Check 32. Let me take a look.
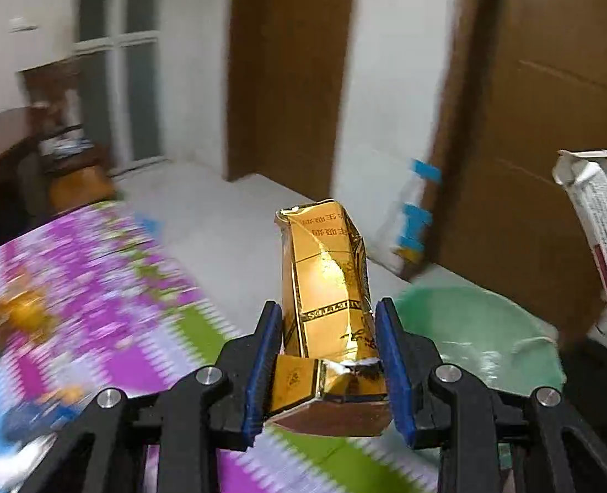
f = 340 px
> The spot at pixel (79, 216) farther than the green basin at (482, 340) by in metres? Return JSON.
{"estimate_m": 0.091}
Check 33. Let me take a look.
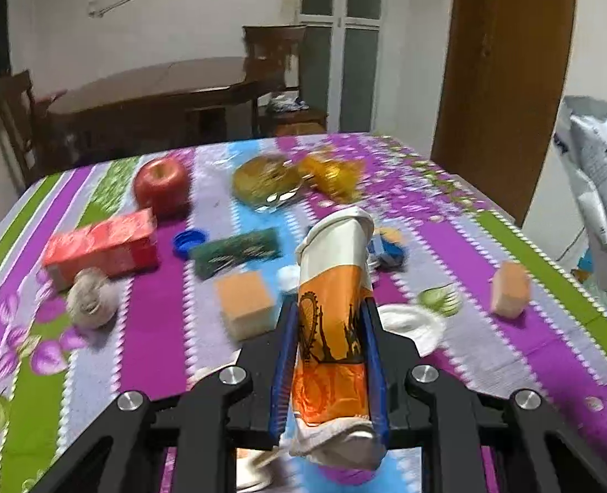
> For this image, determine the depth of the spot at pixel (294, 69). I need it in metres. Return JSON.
{"estimate_m": 2.102}
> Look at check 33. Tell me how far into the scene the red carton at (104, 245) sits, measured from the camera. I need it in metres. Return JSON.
{"estimate_m": 0.298}
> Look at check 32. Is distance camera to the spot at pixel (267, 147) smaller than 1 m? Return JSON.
{"estimate": false}
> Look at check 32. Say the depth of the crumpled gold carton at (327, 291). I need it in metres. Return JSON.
{"estimate_m": 0.107}
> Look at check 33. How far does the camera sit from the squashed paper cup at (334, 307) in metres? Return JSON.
{"estimate_m": 0.101}
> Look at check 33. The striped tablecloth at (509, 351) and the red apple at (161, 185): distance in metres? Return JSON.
{"estimate_m": 0.402}
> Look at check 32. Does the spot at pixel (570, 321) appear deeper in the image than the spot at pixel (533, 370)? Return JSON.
{"estimate": true}
